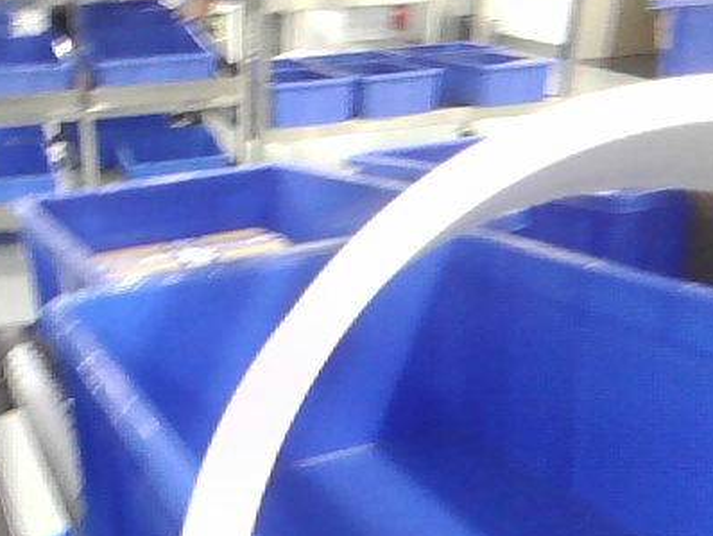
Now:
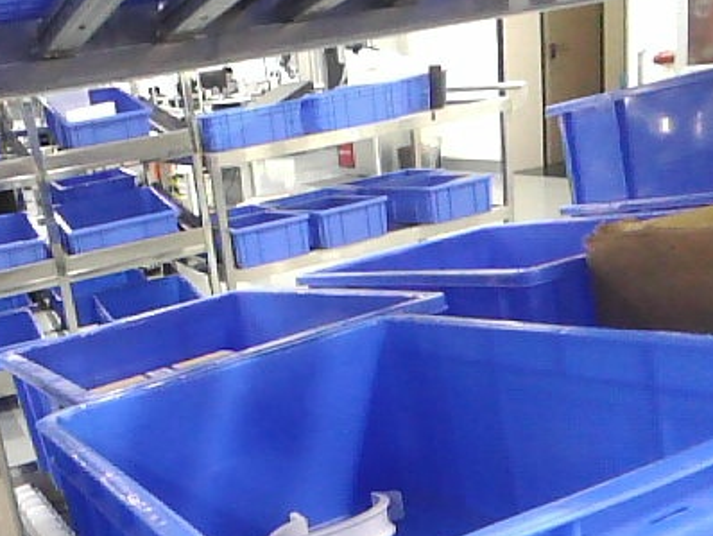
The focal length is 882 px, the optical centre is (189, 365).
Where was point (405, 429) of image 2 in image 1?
[455, 362]
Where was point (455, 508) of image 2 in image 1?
[496, 458]
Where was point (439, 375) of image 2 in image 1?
[510, 311]
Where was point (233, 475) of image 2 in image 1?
hidden
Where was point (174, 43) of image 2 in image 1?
out of view
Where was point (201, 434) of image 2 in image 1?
[227, 341]
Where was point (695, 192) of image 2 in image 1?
out of view
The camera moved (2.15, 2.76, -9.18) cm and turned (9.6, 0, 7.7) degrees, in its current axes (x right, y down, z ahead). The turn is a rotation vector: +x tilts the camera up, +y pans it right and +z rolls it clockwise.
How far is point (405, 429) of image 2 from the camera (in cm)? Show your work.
Same point in image 1: (455, 362)
Lens distortion: small
Corrected for the turn = (455, 362) rotated by (-9.6, 0, -7.7) degrees = (465, 474)
Parallax in x = 465 - 405 = 60 px
Pixels from centre = 465 - 189 = 276 px
Depth = (focal length * move right - pixels from centre * move ahead) / parallax = (882 * 2.15 - 276 * (-9.18)) / 60 = (1896.3 - (-2533.68)) / 60 = 4429.98 / 60 = 73.8 cm
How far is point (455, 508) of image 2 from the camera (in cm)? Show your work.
Same point in image 1: (496, 458)
Lens distortion: small
Corrected for the turn = (496, 458) rotated by (-9.6, 0, -7.7) degrees = (525, 567)
Parallax in x = 525 - 455 = 70 px
Pixels from centre = 525 - 189 = 336 px
Depth = (focal length * move right - pixels from centre * move ahead) / parallax = (882 * 2.15 - 336 * (-9.18)) / 70 = (1896.3 - (-3084.48)) / 70 = 4980.78 / 70 = 71.2 cm
